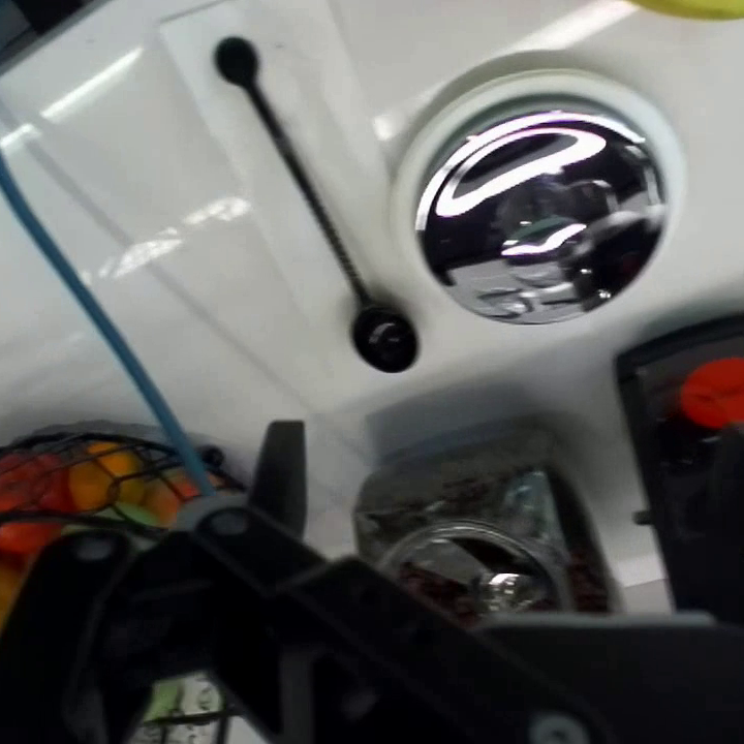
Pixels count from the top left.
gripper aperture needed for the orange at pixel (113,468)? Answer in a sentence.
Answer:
Measured across, the orange at pixel (113,468) comes to 4.7 centimetres.
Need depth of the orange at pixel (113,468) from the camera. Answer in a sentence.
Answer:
The camera sees the orange at pixel (113,468) at a depth of 50.8 centimetres.
